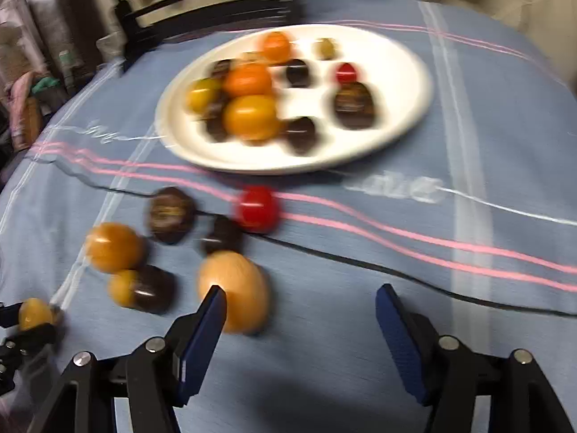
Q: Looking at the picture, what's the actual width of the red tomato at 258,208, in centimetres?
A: about 2.7 centimetres
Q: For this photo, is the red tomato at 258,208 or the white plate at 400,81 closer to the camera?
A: the red tomato
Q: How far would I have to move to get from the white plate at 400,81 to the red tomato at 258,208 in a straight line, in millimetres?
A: about 183 millimetres
